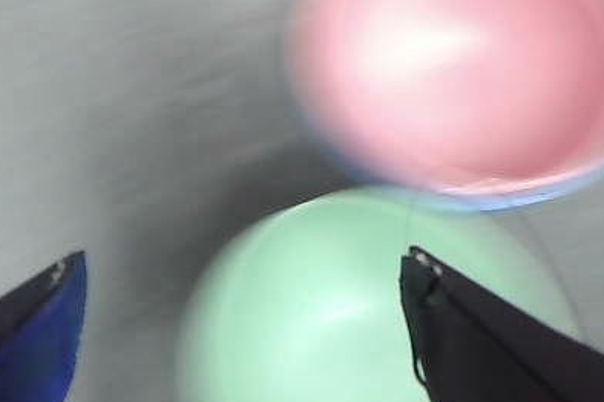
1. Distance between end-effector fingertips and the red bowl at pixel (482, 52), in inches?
About 12 inches.
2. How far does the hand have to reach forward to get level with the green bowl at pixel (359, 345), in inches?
About 7 inches.
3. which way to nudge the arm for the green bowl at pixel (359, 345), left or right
Right.
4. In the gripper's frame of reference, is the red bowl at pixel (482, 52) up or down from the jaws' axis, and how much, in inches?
Down 1 inch.
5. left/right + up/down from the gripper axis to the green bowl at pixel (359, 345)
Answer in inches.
Right 2 inches and down 6 inches.
